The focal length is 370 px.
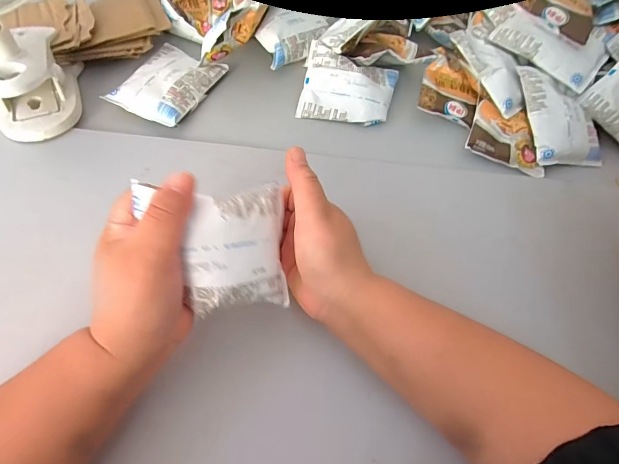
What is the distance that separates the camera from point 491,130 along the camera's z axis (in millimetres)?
448

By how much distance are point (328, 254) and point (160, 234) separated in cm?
11.5

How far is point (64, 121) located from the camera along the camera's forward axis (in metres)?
0.402

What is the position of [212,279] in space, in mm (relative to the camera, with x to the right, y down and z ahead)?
(-67, 33, 252)

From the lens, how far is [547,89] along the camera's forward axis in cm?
44.9

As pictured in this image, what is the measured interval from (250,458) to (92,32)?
1.635 feet

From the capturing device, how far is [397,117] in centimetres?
47.3

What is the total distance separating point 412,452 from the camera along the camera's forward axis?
28.2 centimetres

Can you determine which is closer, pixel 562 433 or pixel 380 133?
pixel 562 433

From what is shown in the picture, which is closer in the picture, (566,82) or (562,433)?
(562,433)

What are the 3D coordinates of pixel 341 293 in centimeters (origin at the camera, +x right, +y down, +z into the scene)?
(2.3, 4.5, 27.2)

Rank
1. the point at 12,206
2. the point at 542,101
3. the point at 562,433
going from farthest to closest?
the point at 542,101 > the point at 12,206 > the point at 562,433

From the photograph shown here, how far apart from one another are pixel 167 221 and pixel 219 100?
0.300 m

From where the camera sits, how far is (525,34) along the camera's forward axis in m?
0.470

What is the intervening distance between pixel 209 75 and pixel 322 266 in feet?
1.065

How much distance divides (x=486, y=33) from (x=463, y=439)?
1.593 ft

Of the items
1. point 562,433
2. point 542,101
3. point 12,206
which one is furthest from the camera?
point 542,101

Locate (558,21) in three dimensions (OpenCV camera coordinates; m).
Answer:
(0.295, -0.250, 0.445)

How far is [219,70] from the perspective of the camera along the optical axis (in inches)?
18.70

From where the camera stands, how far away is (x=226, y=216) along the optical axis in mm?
252

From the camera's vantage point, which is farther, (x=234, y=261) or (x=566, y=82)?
(x=566, y=82)

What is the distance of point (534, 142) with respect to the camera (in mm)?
450

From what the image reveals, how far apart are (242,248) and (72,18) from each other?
1.379 feet
